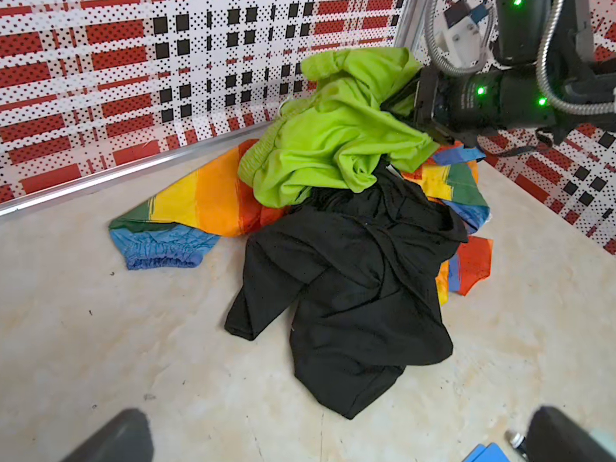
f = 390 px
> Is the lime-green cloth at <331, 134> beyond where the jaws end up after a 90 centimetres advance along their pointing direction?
nope
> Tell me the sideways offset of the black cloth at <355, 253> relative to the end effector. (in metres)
Just about 0.027 metres to the right.
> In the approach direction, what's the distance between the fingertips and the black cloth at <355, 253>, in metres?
Still 0.304 metres.
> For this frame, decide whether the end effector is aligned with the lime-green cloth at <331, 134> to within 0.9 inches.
nope
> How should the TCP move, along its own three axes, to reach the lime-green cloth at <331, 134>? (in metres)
The gripper should go 0.002 metres to the right, 0.052 metres down and 0.401 metres forward.
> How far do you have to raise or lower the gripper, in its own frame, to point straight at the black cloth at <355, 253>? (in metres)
The up/down move of the end effector in its own frame that lines it up with the black cloth at <355, 253> is 0.149 metres down.
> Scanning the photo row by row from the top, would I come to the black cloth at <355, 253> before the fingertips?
Yep.
